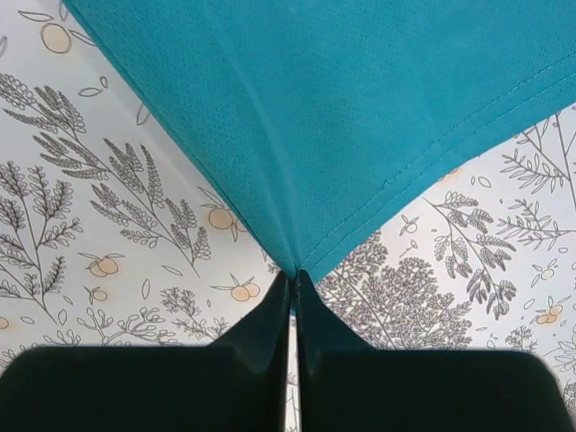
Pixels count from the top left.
Question: How far away from the viewer does the spot at <425, 273> sit (centimetres)?
Answer: The spot at <425, 273> sits about 21.0 cm away.

Question: Who's farther from the camera here, the spot at <252, 428> or the spot at <230, 287>?
Answer: The spot at <230, 287> is more distant.

Question: How long would a straight line from the spot at <507, 323> to the spot at <230, 287> be (centimetres)?
Answer: roughly 17.6 cm

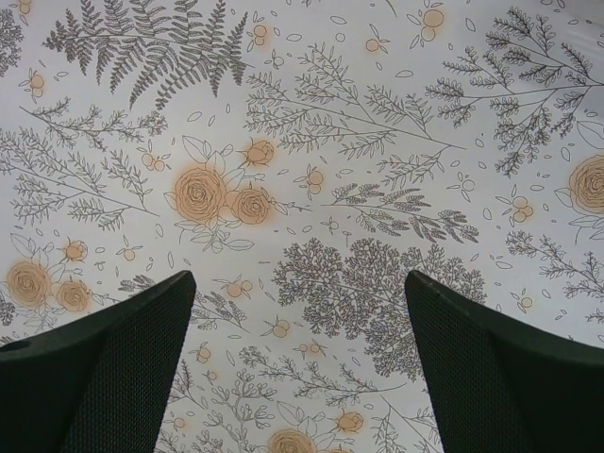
Question: How far away from the viewer does the spot at <545, 394> sit (centimetres)?
Answer: The spot at <545, 394> sits about 6.3 cm away.

Question: Who's farther from the camera here, the spot at <233, 272> or the spot at <524, 432>?
Answer: The spot at <233, 272> is more distant.

Question: How long would a straight line from the spot at <233, 272> to the spot at <238, 142> be (centimetres)?
Answer: roughly 9.7 cm

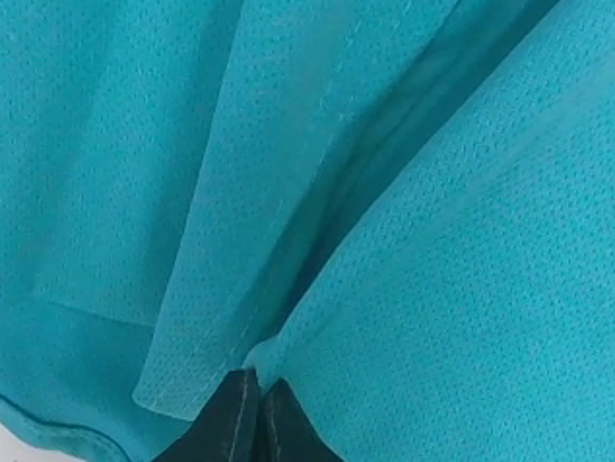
Question: How far away from the viewer does the spot at <90, 121> sit (centimetres)?
Answer: The spot at <90, 121> sits about 16.1 cm away.

Question: Who's farther from the camera here, the spot at <468, 383> or the spot at <484, 144>?
Answer: The spot at <468, 383> is more distant.

Question: How long would a straight line from the spot at <144, 109> to the spot at <138, 24> be (centimetres)?
Answer: roughly 1.7 cm

